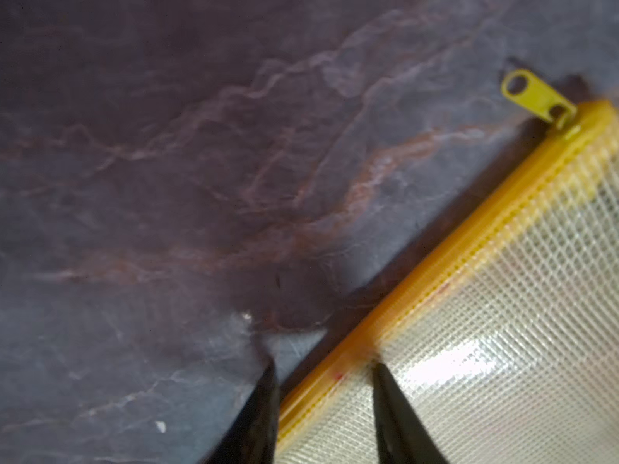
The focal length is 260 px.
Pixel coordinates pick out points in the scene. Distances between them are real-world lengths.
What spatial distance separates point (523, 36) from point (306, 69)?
5.1 cm

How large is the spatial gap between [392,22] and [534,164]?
1.96 inches

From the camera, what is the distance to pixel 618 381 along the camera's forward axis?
9.3 centimetres

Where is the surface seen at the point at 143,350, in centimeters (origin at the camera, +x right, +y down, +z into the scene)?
(-5.4, 3.6, 8.9)

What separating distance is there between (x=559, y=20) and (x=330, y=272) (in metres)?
0.081

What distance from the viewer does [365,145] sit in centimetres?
6.7

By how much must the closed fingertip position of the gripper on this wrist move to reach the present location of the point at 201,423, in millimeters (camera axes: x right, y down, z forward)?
(-47, 17, 6)

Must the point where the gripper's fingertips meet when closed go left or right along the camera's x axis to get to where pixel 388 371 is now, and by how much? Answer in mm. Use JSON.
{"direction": "right", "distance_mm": 20}

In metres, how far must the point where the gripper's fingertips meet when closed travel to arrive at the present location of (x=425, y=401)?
0.040

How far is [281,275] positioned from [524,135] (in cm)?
7.6

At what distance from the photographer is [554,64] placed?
59mm

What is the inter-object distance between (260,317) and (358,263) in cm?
3.5

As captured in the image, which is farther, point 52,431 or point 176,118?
point 52,431

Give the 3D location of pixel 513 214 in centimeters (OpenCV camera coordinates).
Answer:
(5.7, -0.4, 6.9)

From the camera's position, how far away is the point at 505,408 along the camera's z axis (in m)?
0.100

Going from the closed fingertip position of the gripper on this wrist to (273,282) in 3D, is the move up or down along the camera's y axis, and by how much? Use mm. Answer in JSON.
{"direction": "up", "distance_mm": 35}

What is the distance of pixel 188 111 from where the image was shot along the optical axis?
6.4 centimetres

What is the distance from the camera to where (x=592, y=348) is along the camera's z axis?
87mm

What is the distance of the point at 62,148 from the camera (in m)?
0.067

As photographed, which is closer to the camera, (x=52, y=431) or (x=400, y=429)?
(x=400, y=429)

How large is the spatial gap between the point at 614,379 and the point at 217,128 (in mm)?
163

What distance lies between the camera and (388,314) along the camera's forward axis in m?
0.083

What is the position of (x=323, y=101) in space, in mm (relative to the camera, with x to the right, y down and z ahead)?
(4, -30, 63)

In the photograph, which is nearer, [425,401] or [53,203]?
[53,203]

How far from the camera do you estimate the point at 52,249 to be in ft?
0.251
